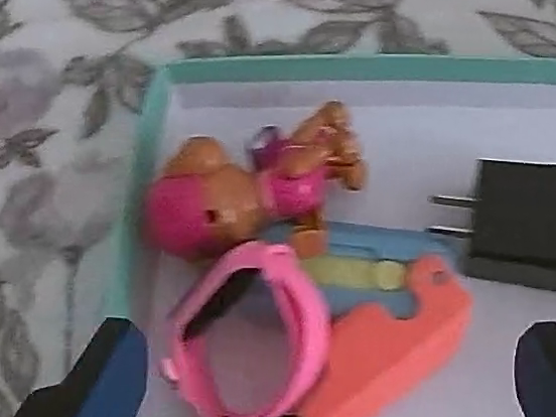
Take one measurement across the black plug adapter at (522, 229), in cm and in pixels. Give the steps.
Real size ≈ 4.4 cm
Endpoints: (518, 284), (529, 163)
Size in pixels = √((529 - 518)² + (284 - 163)²) = 121 px
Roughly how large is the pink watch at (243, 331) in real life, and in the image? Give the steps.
Real size ≈ 5.0 cm
Endpoints: (199, 279), (301, 399)
Size in pixels = √((301 - 199)² + (399 - 279)²) = 157 px
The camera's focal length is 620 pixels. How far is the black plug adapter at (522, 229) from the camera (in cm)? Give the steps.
Distance = focal length × real size / size in pixels = 620 × 4.4 / 121 = 22.5 cm
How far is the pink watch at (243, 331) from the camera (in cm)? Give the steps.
Distance = focal length × real size / size in pixels = 620 × 5.0 / 157 = 19.7 cm
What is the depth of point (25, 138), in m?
0.27
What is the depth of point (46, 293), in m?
0.23
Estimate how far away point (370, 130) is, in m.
0.26
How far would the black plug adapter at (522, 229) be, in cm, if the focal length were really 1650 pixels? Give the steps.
Distance = focal length × real size / size in pixels = 1650 × 4.4 / 121 = 60.0 cm
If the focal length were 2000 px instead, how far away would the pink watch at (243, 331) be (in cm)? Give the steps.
Distance = focal length × real size / size in pixels = 2000 × 5.0 / 157 = 63.7 cm
